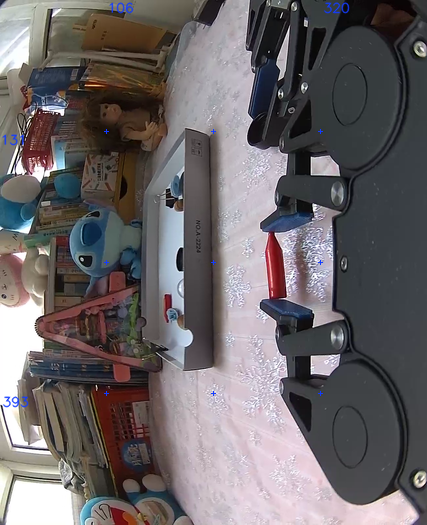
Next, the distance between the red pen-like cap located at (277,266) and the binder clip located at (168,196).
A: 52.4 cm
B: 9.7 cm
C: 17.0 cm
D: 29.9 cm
D
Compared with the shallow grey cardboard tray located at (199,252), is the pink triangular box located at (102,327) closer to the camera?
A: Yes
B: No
B
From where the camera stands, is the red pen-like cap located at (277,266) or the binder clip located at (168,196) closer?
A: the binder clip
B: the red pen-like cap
B
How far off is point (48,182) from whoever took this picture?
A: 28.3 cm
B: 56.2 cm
B
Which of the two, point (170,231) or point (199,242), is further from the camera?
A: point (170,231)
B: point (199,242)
A
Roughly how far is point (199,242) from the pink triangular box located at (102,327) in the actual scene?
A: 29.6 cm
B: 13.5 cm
A
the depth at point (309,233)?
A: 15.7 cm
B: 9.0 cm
A
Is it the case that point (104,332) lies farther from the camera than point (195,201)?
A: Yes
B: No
A
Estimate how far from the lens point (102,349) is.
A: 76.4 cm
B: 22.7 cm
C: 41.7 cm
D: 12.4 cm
C
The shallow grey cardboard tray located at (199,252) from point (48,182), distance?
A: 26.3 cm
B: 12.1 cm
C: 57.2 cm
C
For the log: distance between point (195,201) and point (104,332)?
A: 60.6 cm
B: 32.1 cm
B
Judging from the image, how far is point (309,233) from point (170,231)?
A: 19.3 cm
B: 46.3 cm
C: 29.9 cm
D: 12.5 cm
C
